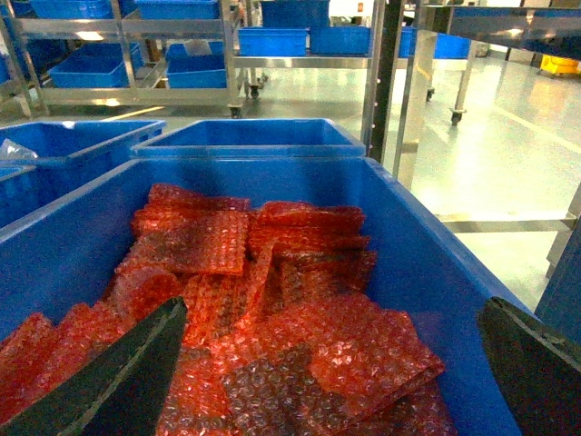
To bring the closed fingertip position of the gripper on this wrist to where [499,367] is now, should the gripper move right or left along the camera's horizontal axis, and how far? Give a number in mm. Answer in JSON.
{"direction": "right", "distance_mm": 43}

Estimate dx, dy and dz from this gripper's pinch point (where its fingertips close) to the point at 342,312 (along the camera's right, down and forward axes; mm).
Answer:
(28, 44, 185)

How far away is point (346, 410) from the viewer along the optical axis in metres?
0.22

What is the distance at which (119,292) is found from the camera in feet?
1.13

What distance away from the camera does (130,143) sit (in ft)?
2.40

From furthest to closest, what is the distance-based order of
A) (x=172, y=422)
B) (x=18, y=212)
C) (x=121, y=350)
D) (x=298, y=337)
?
1. (x=18, y=212)
2. (x=298, y=337)
3. (x=172, y=422)
4. (x=121, y=350)

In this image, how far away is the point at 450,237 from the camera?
267mm

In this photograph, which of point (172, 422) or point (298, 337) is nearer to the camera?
point (172, 422)

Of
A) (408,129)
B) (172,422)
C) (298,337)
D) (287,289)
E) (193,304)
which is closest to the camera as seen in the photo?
(172,422)

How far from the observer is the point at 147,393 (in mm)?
79

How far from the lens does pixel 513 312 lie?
9.2cm

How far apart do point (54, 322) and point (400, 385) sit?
0.28m

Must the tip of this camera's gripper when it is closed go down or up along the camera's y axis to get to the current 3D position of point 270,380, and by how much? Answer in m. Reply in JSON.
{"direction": "down", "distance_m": 0.078}

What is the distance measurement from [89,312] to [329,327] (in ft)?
0.60

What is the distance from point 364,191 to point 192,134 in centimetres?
47.6

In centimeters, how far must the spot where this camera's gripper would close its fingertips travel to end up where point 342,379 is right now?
15.4

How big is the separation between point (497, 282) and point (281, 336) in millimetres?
149

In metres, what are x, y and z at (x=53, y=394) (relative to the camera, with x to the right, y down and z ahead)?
(-0.043, 0.030, 0.064)

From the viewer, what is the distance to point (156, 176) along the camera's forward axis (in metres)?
0.52

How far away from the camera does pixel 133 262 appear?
1.281 feet

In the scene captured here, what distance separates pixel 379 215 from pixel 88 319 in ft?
1.00

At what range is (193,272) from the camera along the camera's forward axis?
371 millimetres

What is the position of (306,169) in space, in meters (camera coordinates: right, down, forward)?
(0.015, -0.082, 0.524)

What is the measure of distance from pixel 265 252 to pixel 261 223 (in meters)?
0.06

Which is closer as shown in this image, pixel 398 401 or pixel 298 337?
pixel 398 401

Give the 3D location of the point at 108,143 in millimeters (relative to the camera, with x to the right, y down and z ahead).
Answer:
(-332, -146, 644)

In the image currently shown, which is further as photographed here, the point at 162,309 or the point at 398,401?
the point at 398,401
